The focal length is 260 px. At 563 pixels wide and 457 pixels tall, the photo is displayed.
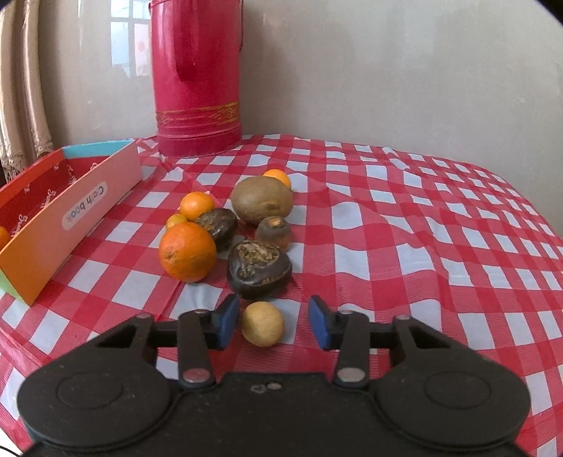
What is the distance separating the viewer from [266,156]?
388 mm

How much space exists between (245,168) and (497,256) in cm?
35.0

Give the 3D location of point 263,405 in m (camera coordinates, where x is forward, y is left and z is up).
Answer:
(0.048, 0.003, -0.035)

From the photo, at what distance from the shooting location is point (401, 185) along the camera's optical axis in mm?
337

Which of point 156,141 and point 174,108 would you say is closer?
point 174,108

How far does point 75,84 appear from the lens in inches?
18.11

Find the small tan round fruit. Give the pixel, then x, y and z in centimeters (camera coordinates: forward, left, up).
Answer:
(263, 323), at (14.5, 0.7, -4.9)

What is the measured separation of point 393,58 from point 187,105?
0.390m

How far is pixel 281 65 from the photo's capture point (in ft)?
1.392

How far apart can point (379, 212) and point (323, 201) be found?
66 mm

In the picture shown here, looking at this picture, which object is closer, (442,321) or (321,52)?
(442,321)

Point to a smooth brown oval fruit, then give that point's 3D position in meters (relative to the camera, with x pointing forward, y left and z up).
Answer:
(263, 199), at (0.222, 0.010, 0.034)

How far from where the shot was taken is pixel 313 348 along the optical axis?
15.2 centimetres

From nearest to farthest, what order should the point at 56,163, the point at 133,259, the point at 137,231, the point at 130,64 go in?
the point at 133,259
the point at 137,231
the point at 56,163
the point at 130,64

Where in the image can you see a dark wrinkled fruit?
(258, 268)

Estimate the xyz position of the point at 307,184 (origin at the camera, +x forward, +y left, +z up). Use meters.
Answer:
(0.313, -0.039, 0.066)

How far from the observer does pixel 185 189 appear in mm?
310

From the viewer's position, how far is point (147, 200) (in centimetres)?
29.0

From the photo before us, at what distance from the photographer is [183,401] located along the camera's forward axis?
47 millimetres

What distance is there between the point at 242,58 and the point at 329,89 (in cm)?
18.2
